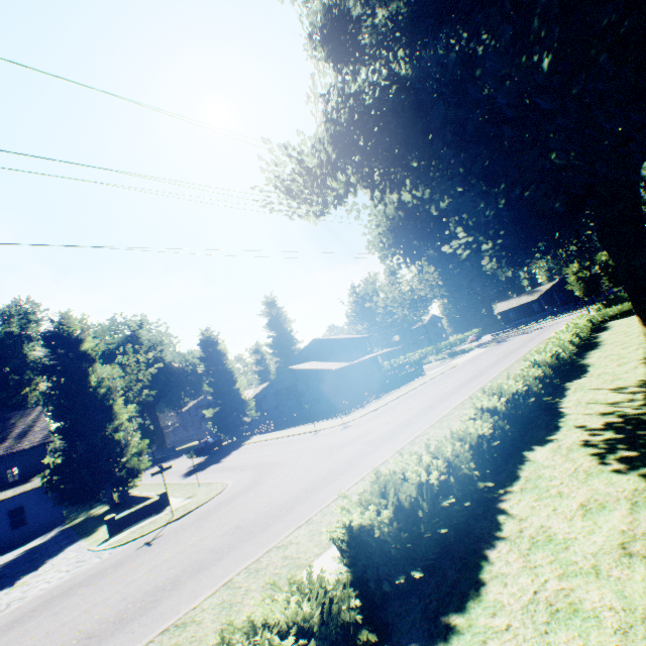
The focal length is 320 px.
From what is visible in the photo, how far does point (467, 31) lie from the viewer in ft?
36.2

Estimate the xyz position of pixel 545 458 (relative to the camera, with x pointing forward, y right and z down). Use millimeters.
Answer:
(8461, 5830, 3556)

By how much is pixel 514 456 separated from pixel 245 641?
807 centimetres

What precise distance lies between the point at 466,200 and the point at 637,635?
859cm

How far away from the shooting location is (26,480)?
2758 centimetres

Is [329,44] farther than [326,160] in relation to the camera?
No

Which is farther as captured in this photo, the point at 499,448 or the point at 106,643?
the point at 499,448

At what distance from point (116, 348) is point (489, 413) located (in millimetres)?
71841

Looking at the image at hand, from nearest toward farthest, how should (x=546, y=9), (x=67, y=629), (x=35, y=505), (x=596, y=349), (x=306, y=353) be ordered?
(x=546, y=9), (x=67, y=629), (x=596, y=349), (x=35, y=505), (x=306, y=353)

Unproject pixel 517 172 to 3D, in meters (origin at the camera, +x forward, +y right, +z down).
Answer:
(9.56, 5.75, -4.47)

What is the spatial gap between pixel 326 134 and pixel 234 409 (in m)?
38.6

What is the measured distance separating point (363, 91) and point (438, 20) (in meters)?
2.48

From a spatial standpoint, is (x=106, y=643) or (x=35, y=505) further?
(x=35, y=505)

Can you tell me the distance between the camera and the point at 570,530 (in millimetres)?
5637

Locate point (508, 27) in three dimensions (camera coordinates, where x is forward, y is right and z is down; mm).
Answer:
(6605, 3788, -6038)

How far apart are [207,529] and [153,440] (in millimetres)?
61418

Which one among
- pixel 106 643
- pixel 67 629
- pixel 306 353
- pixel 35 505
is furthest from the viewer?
pixel 306 353

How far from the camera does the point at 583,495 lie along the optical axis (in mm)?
6453

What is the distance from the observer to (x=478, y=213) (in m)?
9.38

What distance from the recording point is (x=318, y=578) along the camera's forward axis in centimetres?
514

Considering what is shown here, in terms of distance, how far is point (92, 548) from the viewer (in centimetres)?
1509

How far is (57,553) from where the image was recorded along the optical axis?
16.9 m

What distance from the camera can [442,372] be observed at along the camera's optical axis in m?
35.2
